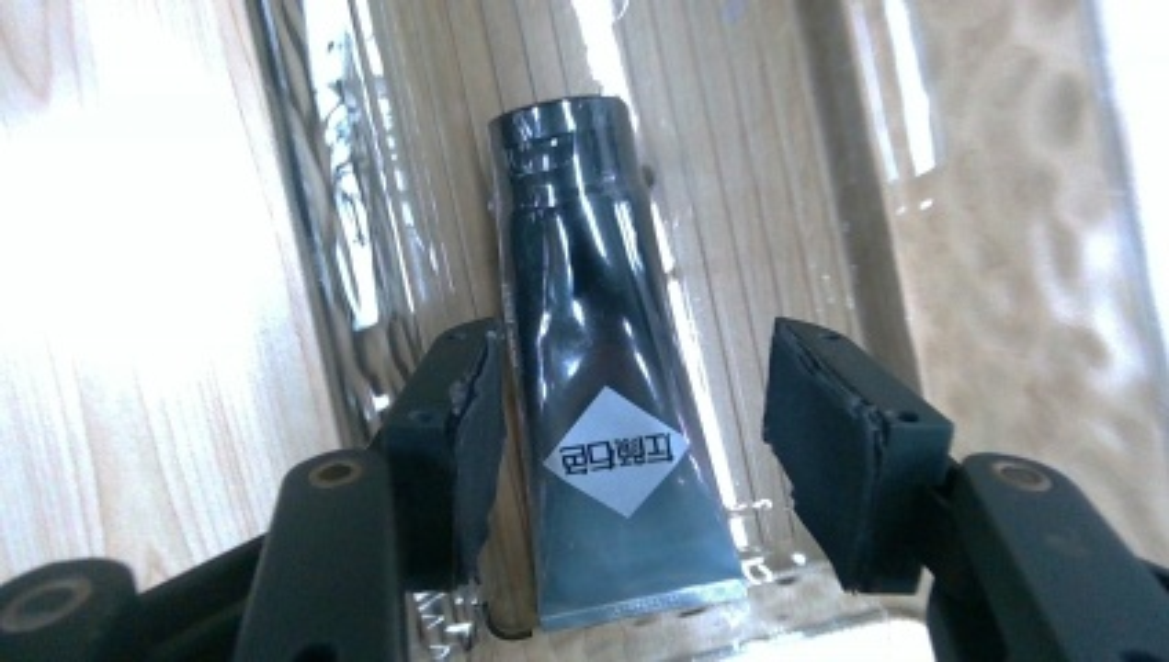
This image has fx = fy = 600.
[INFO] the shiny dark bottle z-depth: 0.143 m
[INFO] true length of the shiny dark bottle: 0.122 m
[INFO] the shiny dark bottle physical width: 0.040 m
